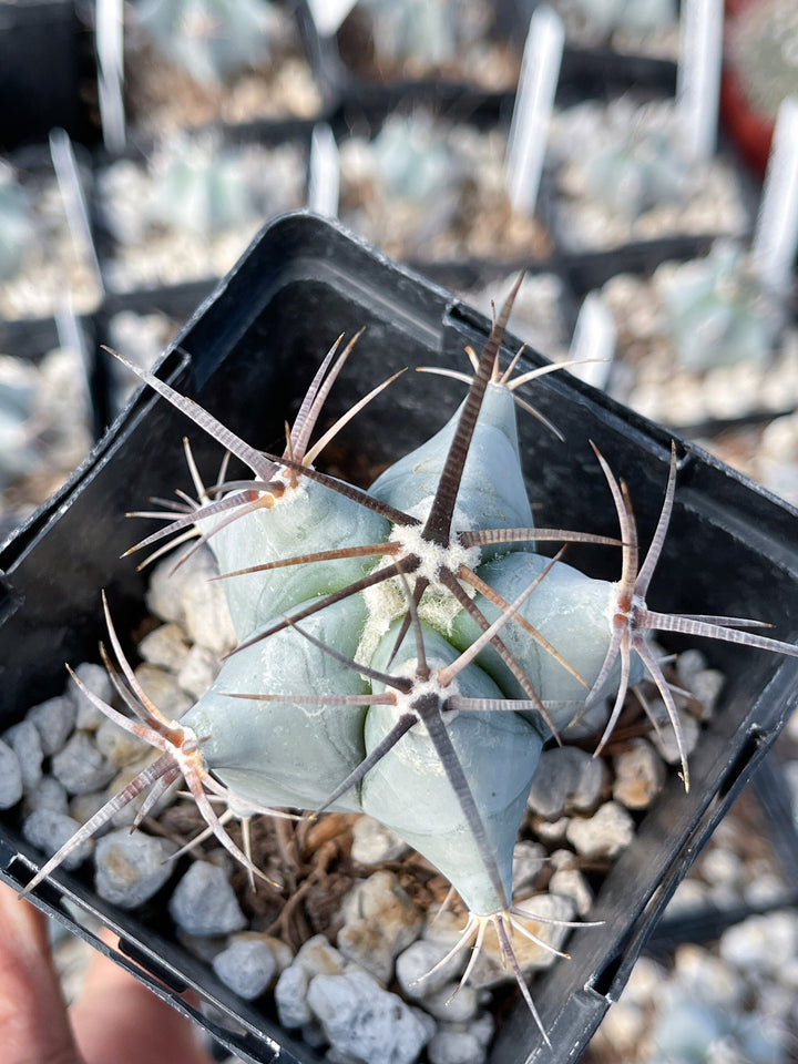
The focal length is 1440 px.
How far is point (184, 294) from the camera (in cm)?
46.6
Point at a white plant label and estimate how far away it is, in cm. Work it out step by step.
Location: (73, 198)
Edge pixels: (55, 130), (100, 290)
Size in the image = √((100 − 55)² + (290 − 130)²) = 166 px
Real size ≈ 5.5 cm
Distance from the camera = focal length × real size / size in the image = 1440 × 5.5 / 166 = 47.7 cm
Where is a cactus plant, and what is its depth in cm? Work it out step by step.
Location: (719, 310)
Edge pixels: (699, 259), (739, 361)
Size in the image = √((739 − 699)² + (361 − 259)²) = 110 px
Real size ≈ 3.7 cm
Distance from the camera = focal length × real size / size in the image = 1440 × 3.7 / 110 = 48.4 cm
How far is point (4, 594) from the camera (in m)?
0.32
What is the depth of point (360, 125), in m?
0.53
